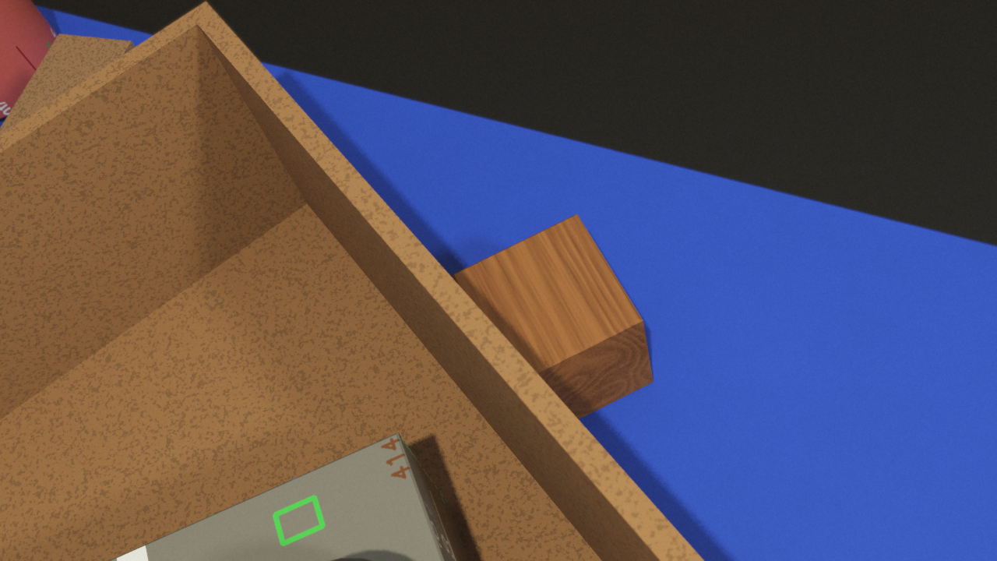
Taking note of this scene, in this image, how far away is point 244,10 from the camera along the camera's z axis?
154.1 cm

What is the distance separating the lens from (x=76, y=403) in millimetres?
456

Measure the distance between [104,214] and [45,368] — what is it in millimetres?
82

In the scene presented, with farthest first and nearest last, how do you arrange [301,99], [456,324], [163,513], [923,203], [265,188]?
[923,203]
[301,99]
[265,188]
[163,513]
[456,324]

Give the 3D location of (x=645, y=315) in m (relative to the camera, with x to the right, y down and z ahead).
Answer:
(0.059, 0.014, 0.427)

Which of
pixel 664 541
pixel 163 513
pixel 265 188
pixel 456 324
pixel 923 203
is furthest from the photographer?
pixel 923 203

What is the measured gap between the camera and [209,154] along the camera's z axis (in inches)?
17.04

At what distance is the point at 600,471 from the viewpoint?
0.272 m

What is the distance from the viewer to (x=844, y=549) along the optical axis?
0.366 meters

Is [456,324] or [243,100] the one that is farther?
[243,100]

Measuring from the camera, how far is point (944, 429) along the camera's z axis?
38.0cm

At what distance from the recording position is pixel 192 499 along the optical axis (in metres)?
0.421

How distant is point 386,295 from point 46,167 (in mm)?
138

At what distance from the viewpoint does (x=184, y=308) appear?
1.543ft

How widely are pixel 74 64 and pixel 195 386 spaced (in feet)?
0.490

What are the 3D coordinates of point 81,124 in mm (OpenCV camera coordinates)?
(-153, -57, 387)

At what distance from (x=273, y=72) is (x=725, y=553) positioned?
1.072 ft

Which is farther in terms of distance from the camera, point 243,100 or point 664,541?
point 243,100

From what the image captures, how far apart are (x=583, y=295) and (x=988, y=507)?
15.7 cm

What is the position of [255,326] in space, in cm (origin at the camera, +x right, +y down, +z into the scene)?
(-10.5, 2.0, 45.8)

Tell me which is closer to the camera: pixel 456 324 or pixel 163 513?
pixel 456 324

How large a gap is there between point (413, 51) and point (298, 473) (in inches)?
42.81

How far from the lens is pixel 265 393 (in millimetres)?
440
